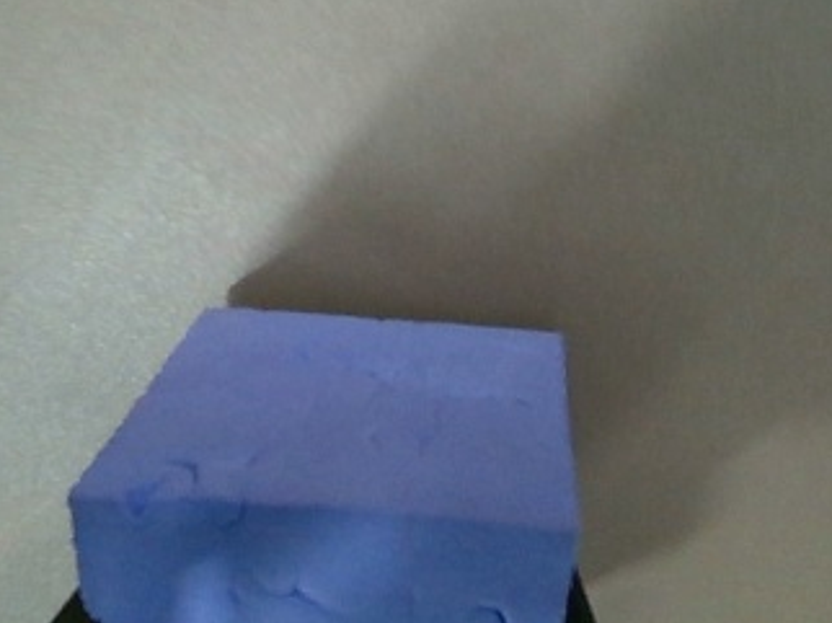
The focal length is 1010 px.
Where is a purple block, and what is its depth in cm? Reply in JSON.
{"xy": [326, 515], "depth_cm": 11.9}
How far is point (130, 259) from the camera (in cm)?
18.4
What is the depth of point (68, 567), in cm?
20.7
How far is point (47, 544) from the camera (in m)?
0.206
